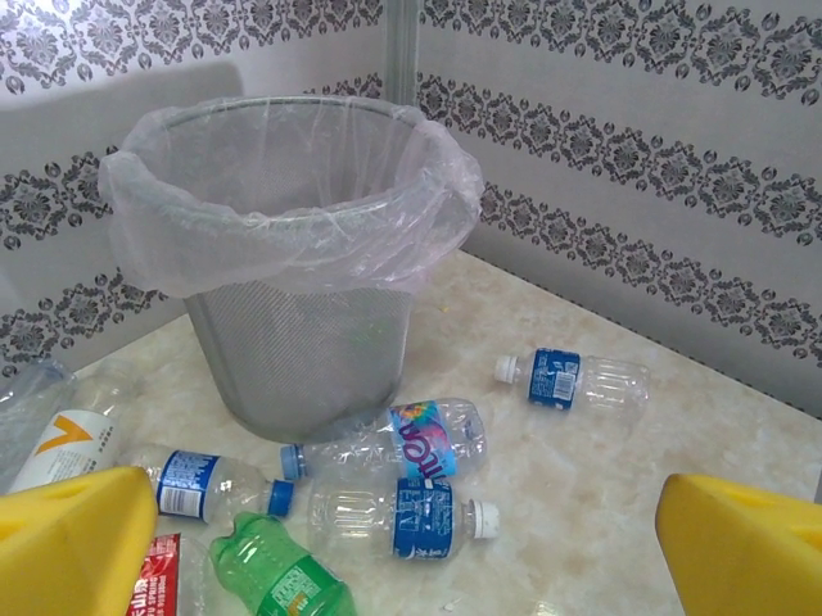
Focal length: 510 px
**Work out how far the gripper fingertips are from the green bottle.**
34.4 cm

